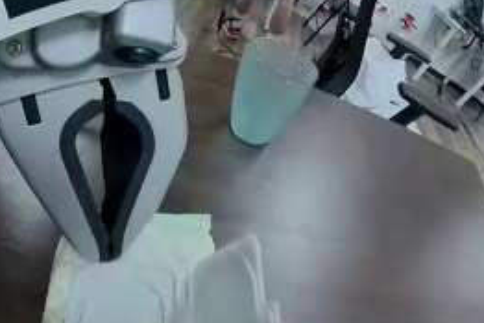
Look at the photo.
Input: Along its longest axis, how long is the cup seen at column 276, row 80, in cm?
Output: Around 11.5 cm
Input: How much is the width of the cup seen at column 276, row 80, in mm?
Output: Around 67 mm
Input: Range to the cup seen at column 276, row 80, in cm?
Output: Around 24.9 cm
